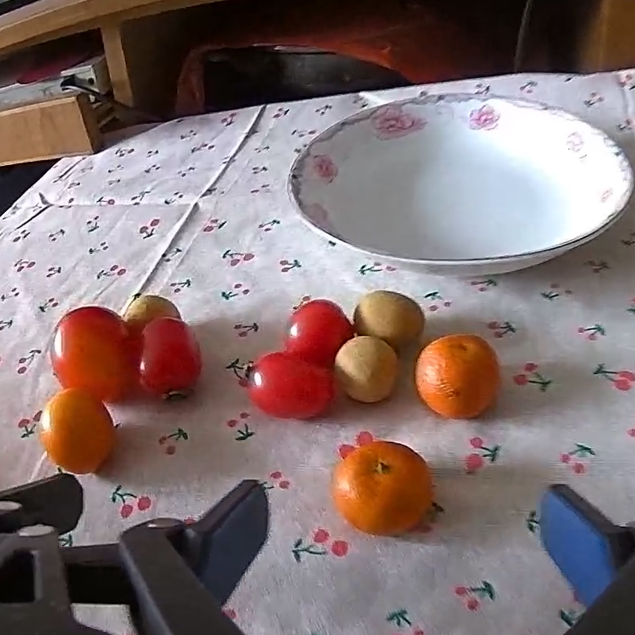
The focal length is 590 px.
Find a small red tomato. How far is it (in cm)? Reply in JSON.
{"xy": [286, 387], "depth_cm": 21.9}
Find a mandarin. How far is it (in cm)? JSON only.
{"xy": [456, 369], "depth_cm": 21.3}
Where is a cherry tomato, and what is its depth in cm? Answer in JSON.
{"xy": [168, 355], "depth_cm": 23.0}
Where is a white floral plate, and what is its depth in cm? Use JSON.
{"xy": [452, 185], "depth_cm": 33.3}
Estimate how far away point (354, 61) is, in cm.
47.2
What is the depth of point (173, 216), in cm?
34.3
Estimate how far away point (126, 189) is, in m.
0.377
